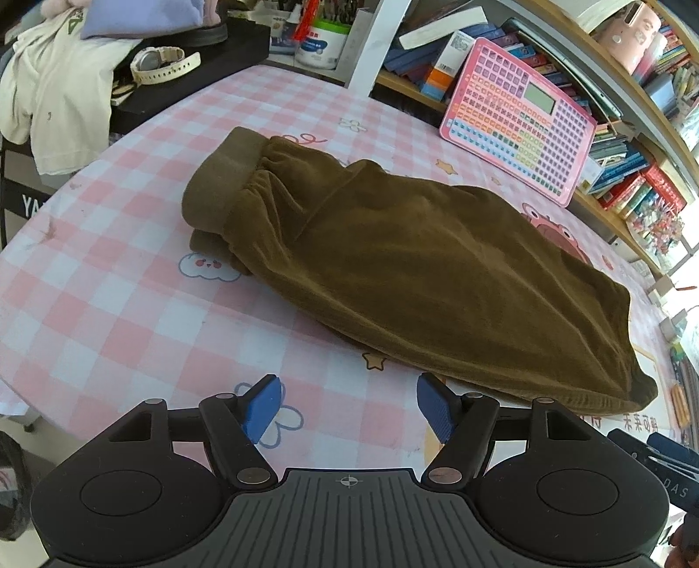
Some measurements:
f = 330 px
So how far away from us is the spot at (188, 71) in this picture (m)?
0.289 m
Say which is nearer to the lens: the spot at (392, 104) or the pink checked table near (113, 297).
The pink checked table near (113, 297)
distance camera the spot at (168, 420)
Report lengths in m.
0.080 m
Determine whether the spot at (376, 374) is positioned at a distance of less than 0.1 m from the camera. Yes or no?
No
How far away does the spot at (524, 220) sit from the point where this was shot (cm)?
32.7 cm
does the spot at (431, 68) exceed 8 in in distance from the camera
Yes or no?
Yes
